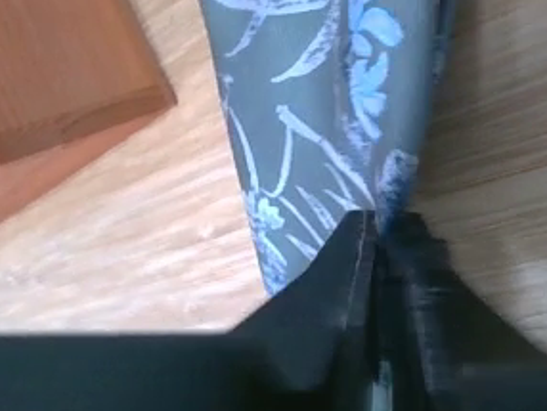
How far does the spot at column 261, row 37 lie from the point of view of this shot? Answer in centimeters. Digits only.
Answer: 15.7
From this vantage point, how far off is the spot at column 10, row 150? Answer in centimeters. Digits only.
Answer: 16.7
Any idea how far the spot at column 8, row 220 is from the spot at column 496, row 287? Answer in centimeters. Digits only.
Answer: 19.4
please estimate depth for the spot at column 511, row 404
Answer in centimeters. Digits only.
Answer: 3.9
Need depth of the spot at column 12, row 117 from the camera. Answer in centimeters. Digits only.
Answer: 16.9
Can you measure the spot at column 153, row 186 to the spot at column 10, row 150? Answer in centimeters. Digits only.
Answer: 5.5
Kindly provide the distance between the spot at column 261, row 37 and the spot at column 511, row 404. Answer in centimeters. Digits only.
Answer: 12.7
